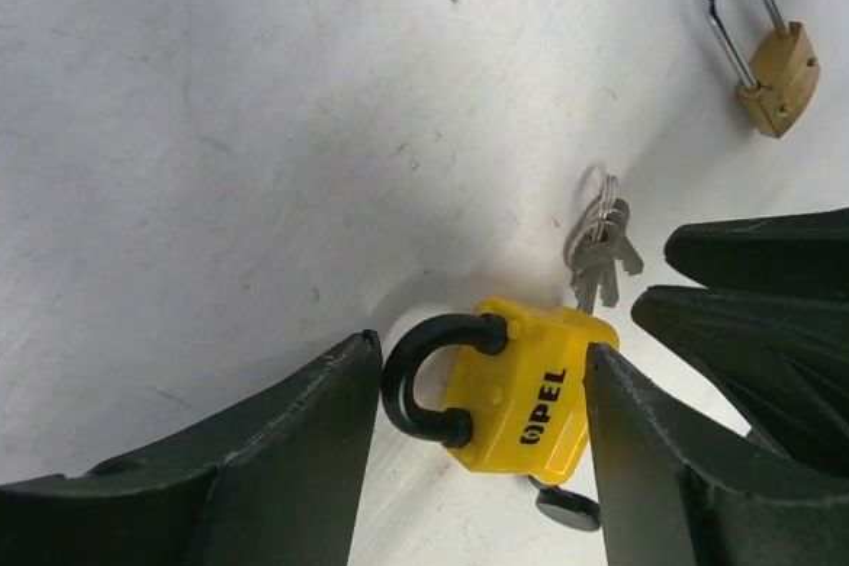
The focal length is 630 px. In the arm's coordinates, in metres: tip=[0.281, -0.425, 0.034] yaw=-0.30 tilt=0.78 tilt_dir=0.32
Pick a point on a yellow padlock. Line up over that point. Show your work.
Yellow padlock: pixel (539, 392)
Going straight down, the gripper lands at: (458, 335)
Offset right in the picture: about 0.016 m
Offset up in the picture: about -0.017 m
Picture right, in the arm's axes = (cos(yaw), sin(yaw)) = (cos(-0.30), sin(-0.30)) = (0.955, -0.296)
Picture up, in the arm's axes = (-sin(yaw), cos(yaw)) = (0.296, 0.955)
Move = offset right * picture right + offset up * picture up = 0.016 * (0.955, -0.296) + (-0.017) * (0.296, 0.955) = (0.010, -0.021) m
Target = tip + move = (0.281, -0.425) + (0.010, -0.021) = (0.291, -0.446) m
Length of the move = sqrt(0.010^2 + (-0.021)^2) = 0.023 m
Lined up already (within 0.02 m)? 0.023 >= 0.02, so no
